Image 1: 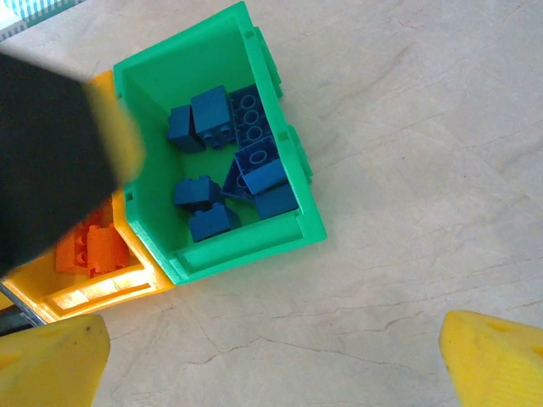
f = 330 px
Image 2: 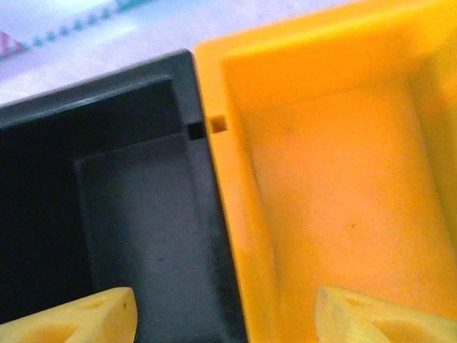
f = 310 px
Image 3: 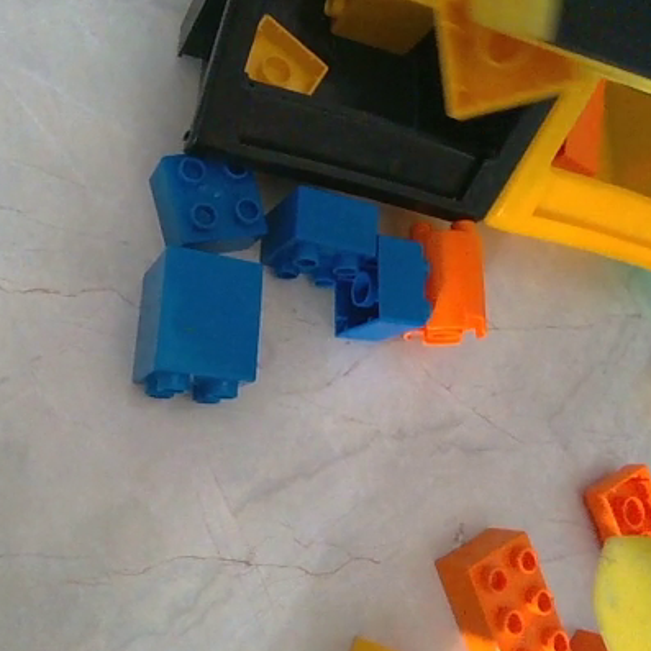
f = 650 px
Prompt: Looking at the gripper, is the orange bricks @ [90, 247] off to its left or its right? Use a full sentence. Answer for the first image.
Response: To center on the orange bricks @ [90, 247], the arm must translate left.

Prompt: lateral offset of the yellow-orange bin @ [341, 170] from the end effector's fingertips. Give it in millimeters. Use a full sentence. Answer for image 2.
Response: For the fingers to line up with the yellow-orange bin @ [341, 170], the hand should shift 71 mm right.

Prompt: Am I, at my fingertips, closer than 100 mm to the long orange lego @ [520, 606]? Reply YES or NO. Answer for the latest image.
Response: NO

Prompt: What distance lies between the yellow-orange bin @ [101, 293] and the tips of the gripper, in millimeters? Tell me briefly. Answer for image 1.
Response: Distance from the fingertips to the yellow-orange bin @ [101, 293]: 213 mm.

